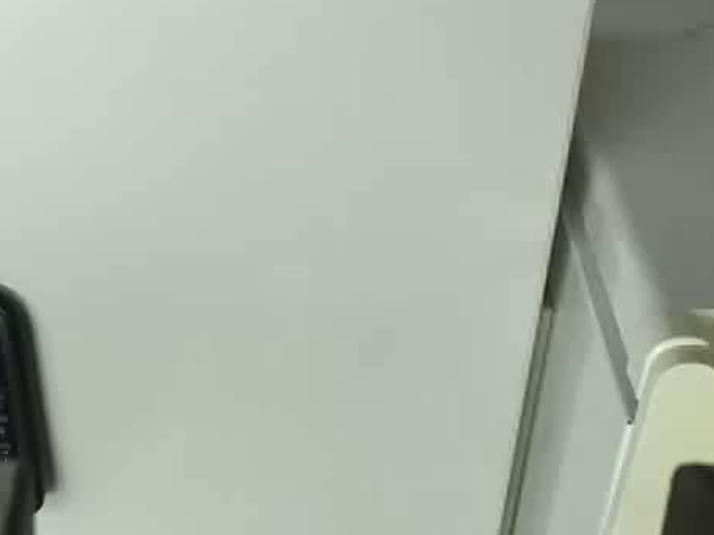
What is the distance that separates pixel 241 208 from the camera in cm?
61.9

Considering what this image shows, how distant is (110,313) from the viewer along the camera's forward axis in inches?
25.66

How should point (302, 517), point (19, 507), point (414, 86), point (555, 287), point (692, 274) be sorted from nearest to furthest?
point (19, 507) < point (692, 274) < point (414, 86) < point (555, 287) < point (302, 517)

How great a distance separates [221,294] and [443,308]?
12.2 cm

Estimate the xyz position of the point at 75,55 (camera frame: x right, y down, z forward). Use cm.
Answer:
(-14.1, -10.7, 57.4)

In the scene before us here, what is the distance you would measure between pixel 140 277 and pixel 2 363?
0.102 meters

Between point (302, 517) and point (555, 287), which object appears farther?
point (302, 517)

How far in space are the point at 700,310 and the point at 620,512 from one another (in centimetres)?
9.4

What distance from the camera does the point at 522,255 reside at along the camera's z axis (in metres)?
0.631

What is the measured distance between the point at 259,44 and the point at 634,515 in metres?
0.280

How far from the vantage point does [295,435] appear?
2.270 feet

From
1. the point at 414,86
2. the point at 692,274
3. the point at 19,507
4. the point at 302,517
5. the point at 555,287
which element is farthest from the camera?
the point at 302,517

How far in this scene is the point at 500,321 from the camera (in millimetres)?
650

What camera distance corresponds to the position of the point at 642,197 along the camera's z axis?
603 mm

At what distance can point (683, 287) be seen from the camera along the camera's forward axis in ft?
1.732

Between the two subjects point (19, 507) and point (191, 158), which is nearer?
point (19, 507)

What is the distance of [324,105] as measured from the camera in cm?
59.0

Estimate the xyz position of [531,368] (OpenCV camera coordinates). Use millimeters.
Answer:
(95, 58, 671)

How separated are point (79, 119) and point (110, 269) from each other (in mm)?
91

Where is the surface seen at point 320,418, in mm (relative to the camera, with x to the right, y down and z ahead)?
(-22, 90, 685)

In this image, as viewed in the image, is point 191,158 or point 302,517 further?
point 302,517

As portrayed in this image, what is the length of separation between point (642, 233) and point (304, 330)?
0.187 m

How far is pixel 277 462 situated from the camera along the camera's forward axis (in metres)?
0.703
